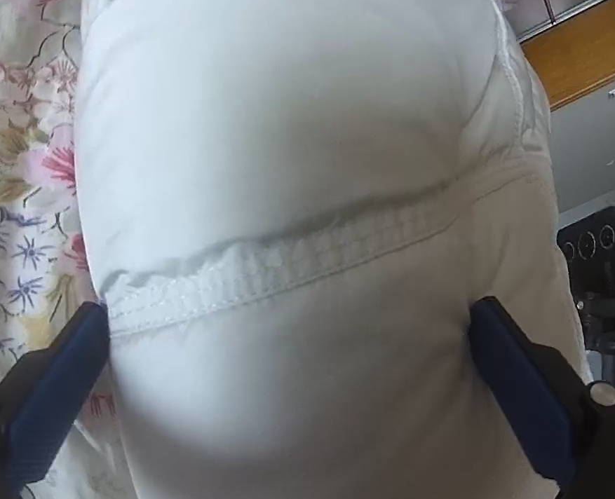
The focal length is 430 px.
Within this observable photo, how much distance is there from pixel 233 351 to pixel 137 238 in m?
0.034

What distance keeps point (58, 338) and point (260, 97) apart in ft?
0.241

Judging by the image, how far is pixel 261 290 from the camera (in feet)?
0.299

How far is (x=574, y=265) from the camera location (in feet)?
0.991

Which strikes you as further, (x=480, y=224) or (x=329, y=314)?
(x=480, y=224)

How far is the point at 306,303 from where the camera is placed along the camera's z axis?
0.093 m

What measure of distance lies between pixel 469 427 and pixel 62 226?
135 mm

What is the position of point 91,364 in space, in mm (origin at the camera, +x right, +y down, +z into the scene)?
(-52, 30, 94)

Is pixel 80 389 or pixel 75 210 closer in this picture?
pixel 80 389

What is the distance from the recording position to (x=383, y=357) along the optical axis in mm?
97

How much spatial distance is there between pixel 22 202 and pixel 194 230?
7.0 cm

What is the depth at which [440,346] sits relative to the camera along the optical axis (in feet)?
0.340

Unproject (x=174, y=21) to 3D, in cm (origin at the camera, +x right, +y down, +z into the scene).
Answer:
(-3.3, -5.6, 9.3)

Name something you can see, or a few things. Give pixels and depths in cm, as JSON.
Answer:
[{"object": "jacket", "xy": [292, 122], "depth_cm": 9.4}]

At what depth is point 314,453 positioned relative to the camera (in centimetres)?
9.0

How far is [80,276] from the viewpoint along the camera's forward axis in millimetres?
125

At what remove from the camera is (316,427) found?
0.091m
